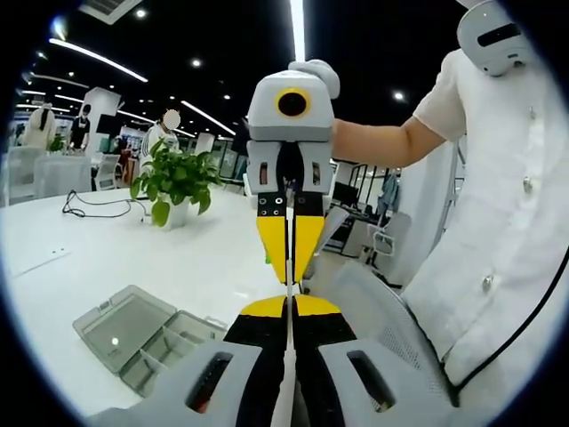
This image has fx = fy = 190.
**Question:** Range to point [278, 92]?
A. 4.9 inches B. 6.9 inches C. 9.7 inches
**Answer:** A. 4.9 inches

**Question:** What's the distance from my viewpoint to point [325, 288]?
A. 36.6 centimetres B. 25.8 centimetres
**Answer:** A. 36.6 centimetres

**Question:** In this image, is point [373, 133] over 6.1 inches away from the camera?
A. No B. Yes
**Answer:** B. Yes

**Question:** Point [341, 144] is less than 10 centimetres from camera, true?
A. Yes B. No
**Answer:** B. No

